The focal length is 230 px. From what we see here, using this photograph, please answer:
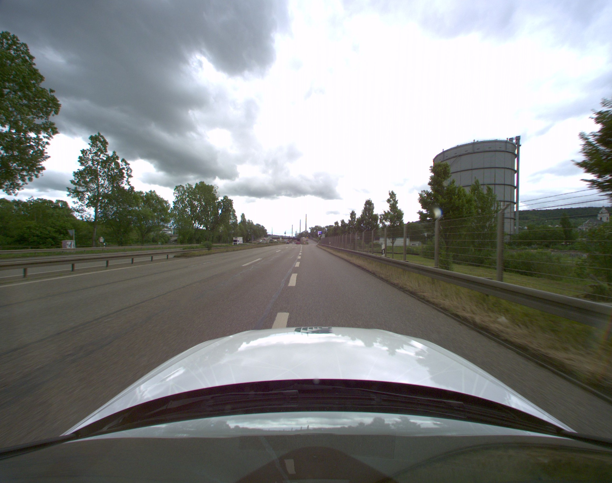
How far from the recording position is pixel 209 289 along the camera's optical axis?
24.2 ft

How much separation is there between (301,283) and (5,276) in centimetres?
1365

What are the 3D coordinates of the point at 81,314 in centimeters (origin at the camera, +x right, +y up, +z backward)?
(-484, -156, -484)

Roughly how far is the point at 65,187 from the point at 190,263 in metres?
38.1

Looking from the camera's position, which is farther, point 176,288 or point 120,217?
point 120,217

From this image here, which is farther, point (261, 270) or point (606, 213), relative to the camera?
point (261, 270)

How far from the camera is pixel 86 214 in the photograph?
38762 mm

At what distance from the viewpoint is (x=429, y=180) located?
42.1ft

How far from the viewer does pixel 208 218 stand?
78.4 metres

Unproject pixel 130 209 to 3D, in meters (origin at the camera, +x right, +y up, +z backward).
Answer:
(-33.94, 5.71, -43.17)

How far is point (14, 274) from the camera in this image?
11349 millimetres

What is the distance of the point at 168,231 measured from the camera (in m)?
59.4

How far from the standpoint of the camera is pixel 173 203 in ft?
214

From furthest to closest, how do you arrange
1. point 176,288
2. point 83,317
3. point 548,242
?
point 176,288 > point 83,317 > point 548,242

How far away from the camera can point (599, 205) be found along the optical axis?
3.42m

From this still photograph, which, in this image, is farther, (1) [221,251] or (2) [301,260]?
(1) [221,251]

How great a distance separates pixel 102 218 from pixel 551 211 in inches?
2149

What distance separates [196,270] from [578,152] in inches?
573

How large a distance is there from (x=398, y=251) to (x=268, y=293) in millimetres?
6980

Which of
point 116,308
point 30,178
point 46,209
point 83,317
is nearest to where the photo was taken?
point 83,317

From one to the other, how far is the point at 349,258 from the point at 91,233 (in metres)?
44.8

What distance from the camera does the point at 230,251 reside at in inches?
1336

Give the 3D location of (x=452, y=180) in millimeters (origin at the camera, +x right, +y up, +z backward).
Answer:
(7589, 3147, -12218)
